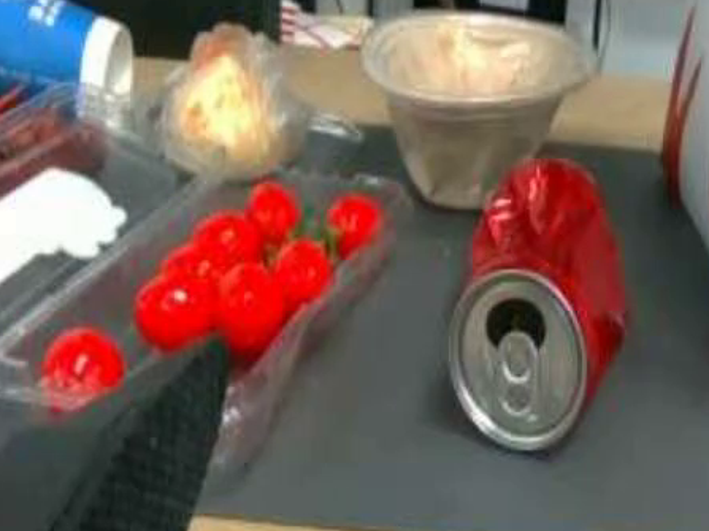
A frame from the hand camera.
whats closer to the camera the spot at pixel (35, 92) or the spot at pixel (665, 404)
Answer:
spot at pixel (665, 404)
Please compute the straight-line distance between the spot at pixel (35, 92) and the spot at pixel (0, 482). [cm] Round it. Number only.
Answer:
51
The spot at pixel (555, 176) closer than the spot at pixel (486, 504)?
Answer:
Nope
Check if the spot at pixel (0, 482) is closer to camera than the spot at pixel (389, 282).
Answer:
Yep
camera to the spot at pixel (697, 156) distance pls
[cm] Round it. Number only.
Answer:
42
Not the pixel distance, the real one: how far is the spot at pixel (555, 176) from the spot at pixel (486, 504)? [cm] Round it. Number only.
Answer:
15
Work out how far the spot at pixel (665, 404) is from the spot at pixel (389, 282). [cm] Round it. Number only.
Answer:
15
